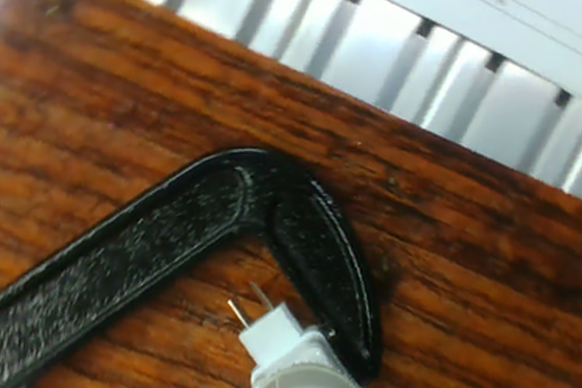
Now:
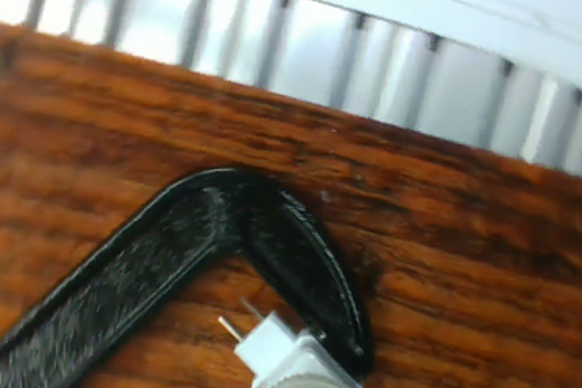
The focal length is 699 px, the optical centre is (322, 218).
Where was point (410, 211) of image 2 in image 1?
[437, 223]
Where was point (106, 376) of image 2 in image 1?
[104, 345]
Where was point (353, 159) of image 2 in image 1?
[389, 161]
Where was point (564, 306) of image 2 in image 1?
[580, 344]
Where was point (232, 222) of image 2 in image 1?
[257, 205]
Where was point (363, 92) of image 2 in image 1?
[414, 99]
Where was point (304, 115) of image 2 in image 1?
[350, 111]
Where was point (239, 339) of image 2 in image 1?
[246, 325]
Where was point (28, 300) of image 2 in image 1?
[39, 254]
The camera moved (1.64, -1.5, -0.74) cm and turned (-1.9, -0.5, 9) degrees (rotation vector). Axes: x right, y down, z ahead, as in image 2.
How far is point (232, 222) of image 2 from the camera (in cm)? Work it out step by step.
Same point in image 1: (257, 205)
Lens distortion: small
Corrected for the turn = (257, 205) rotated by (1.9, 0.5, -9) degrees = (260, 192)
Disparity in y = 192 − 222 = -30 px
Pixels from centre = 192 − 218 = -26 px
Depth = (focal length × move down − pixels from centre × move ahead) ÷ disparity = (699 × (-1.5) − (-26) × (-0.74)) ÷ (-30) = (-1048.5 − 19.24) ÷ (-30) = -1067.74 ÷ (-30) = 35.6 cm
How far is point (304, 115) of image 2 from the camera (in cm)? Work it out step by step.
Same point in image 1: (350, 111)
Lens distortion: small
Corrected for the turn = (350, 111) rotated by (1.9, 0.5, -9) degrees = (337, 84)
Disparity in x = 337 − 304 = 33 px
Pixels from centre = 337 − 322 = 15 px
Depth = (focal length × move right − pixels from centre × move ahead) ÷ disparity = (699 × 1.64 − 15 × (-0.74)) ÷ 33 = (1146.36 − (-11.1)) ÷ 33 = 1157.46 ÷ 33 = 35.1 cm
